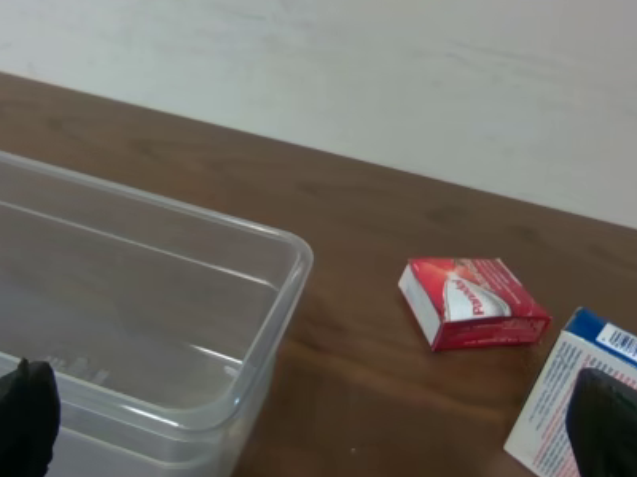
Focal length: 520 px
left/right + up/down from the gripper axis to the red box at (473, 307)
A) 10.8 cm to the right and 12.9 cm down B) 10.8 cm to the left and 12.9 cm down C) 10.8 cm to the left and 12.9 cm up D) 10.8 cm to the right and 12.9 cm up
A

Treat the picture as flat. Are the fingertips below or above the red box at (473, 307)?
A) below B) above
A

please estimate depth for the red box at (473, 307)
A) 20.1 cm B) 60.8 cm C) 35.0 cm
C

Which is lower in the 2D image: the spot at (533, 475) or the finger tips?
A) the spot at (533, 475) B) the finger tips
A

